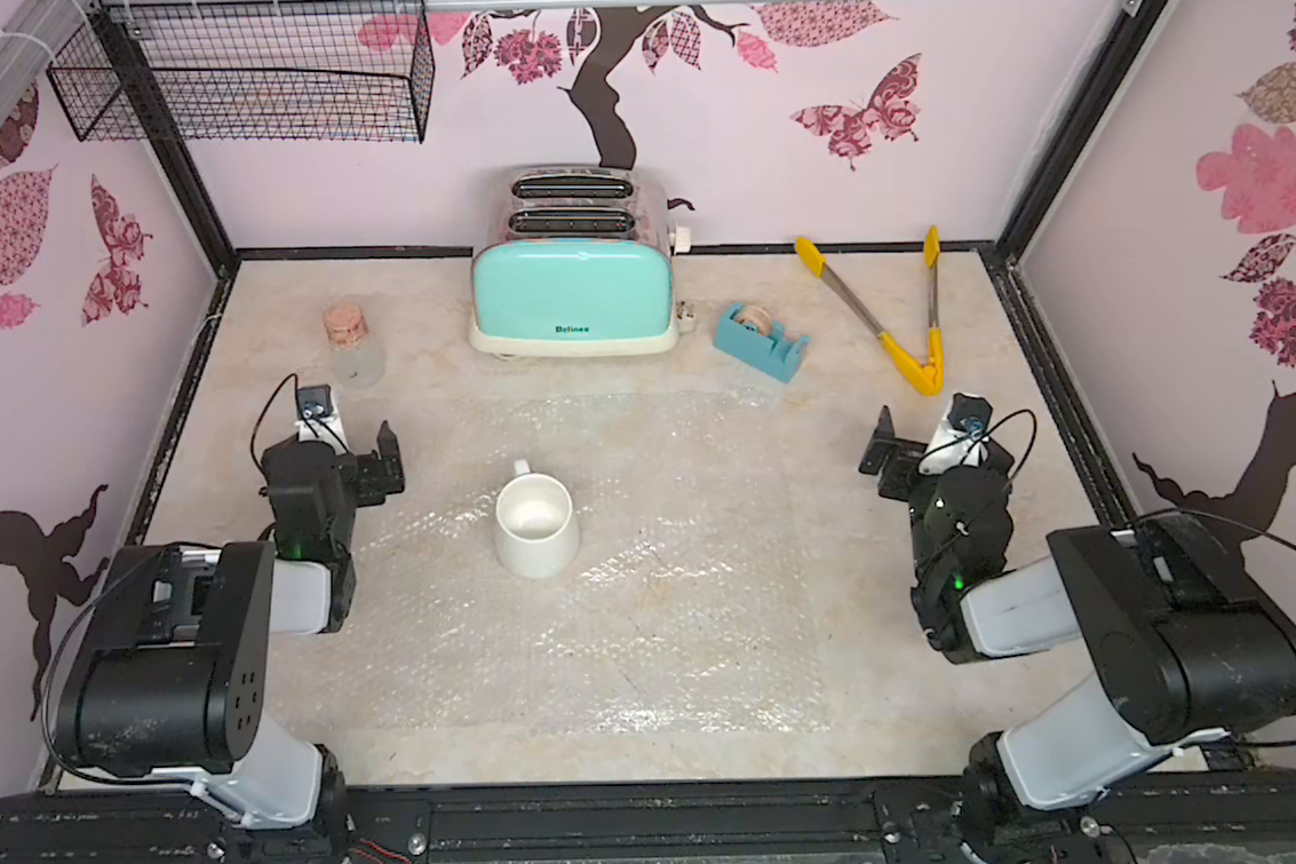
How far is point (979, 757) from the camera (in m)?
0.69
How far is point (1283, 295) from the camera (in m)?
0.80
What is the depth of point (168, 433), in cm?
109.6
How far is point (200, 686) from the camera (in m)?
0.46
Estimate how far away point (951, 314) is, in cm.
116.1
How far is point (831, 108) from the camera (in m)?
1.13
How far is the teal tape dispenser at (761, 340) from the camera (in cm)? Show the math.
Endpoints: (719, 319), (803, 361)
True span ≈ 11.8 cm
Span in the image = √((803 - 719)² + (361 - 319)²) = 94 px
Focal length ≈ 830 px
Depth = focal length · true span / span in the image = 830 · 11.8 / 94 = 104.2 cm
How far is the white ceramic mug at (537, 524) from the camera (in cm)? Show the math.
Endpoints: (537, 469), (537, 578)
True span ≈ 12.3 cm
Span in the image = 578 - 469 = 109 px
Depth = focal length · true span / span in the image = 830 · 12.3 / 109 = 93.7 cm
